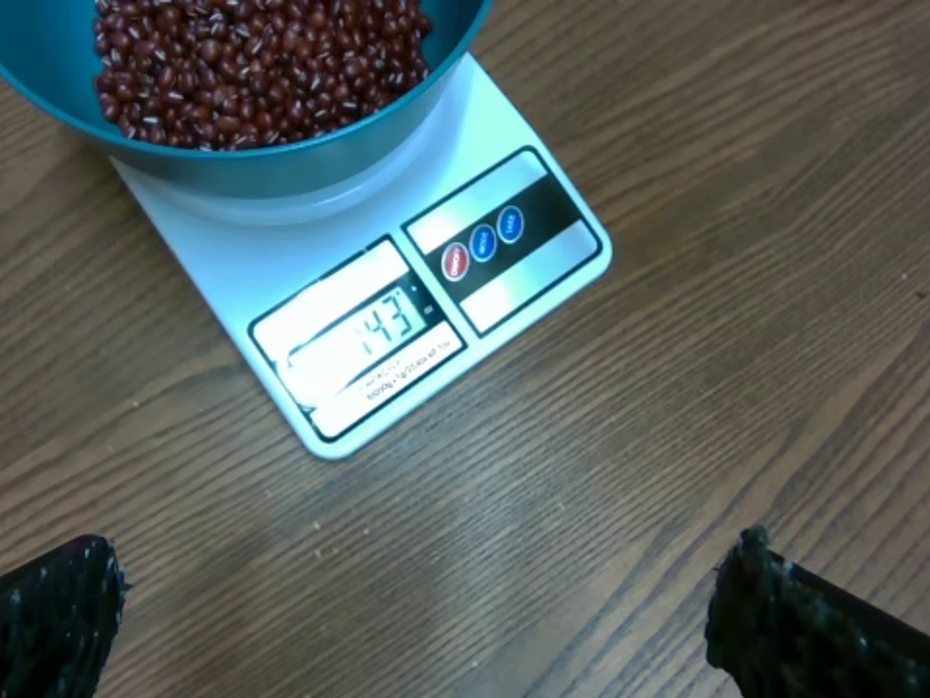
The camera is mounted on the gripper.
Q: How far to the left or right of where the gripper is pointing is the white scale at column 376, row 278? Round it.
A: The lateral shift required before the jaws line up with the white scale is 2 cm to the left.
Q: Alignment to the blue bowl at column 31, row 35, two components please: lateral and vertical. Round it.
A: Lining the jaws up with the blue bowl requires a translation of 13 cm to the left and 8 cm up.
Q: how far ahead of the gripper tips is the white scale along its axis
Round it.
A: Ignoring sideways offset, the white scale is ahead of the fingertips along the tool axis by 17 cm.
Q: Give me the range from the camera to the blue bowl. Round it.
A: The range from the camera to the blue bowl is 20 cm.
